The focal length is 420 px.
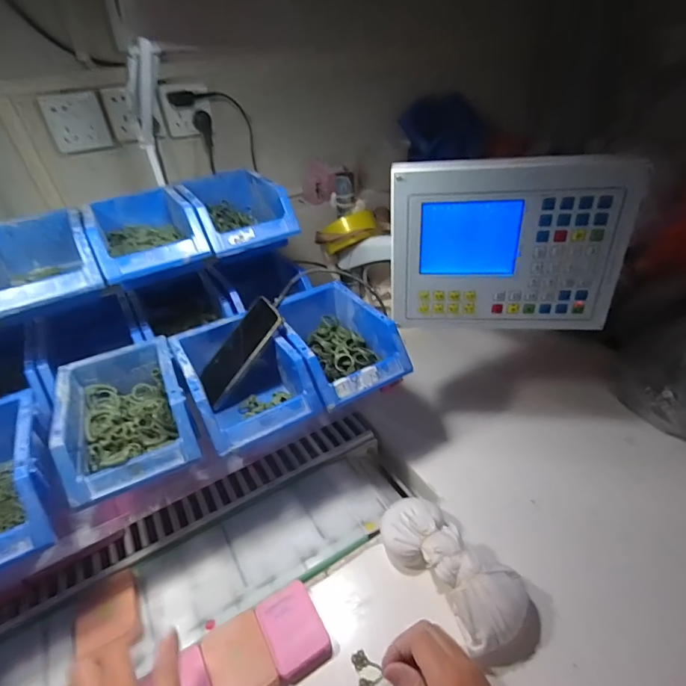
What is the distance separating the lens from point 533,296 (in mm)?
486

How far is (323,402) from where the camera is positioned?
0.475 meters

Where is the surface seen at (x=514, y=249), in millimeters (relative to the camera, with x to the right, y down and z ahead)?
(188, -103, 462)

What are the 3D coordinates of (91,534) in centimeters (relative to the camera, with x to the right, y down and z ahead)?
(-24.3, 18.5, 40.7)

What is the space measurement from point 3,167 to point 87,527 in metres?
0.671

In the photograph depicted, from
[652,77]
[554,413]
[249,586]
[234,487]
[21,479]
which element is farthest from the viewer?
[652,77]

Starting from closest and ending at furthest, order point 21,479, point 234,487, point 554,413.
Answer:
point 21,479, point 234,487, point 554,413

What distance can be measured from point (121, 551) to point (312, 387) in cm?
30.1

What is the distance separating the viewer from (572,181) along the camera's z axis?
0.420m

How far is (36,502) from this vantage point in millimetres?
367

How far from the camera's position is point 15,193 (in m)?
0.750

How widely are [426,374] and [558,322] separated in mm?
307

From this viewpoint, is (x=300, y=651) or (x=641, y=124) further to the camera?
(x=641, y=124)

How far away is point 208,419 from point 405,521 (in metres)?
0.238

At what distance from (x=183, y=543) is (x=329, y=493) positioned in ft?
0.594

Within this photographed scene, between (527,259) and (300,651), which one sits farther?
(527,259)

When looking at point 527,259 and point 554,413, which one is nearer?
point 527,259

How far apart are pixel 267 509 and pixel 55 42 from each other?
0.825 m

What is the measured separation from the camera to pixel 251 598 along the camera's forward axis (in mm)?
431

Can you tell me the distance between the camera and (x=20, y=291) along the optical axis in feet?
1.517

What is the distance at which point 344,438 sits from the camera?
23.95 inches

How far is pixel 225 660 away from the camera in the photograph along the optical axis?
383 mm

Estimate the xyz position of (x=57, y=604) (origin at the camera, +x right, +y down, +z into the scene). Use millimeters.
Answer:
(-306, 282, 453)
